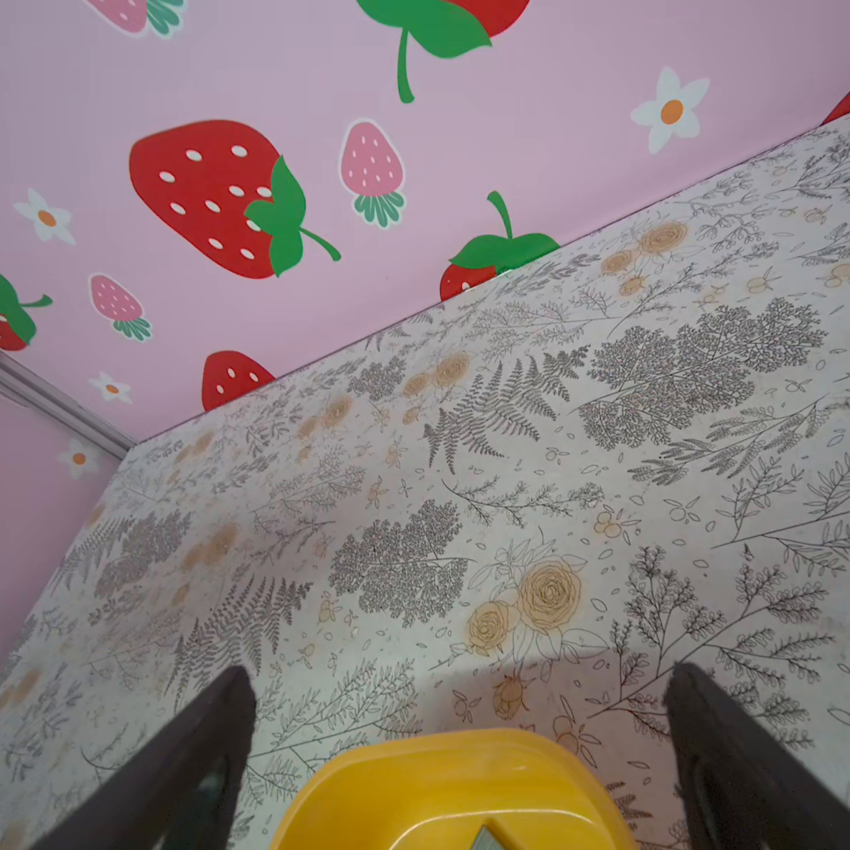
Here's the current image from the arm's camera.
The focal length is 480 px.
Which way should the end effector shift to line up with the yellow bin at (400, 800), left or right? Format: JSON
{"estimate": "left"}
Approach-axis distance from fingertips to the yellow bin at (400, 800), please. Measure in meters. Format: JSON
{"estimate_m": 0.069}
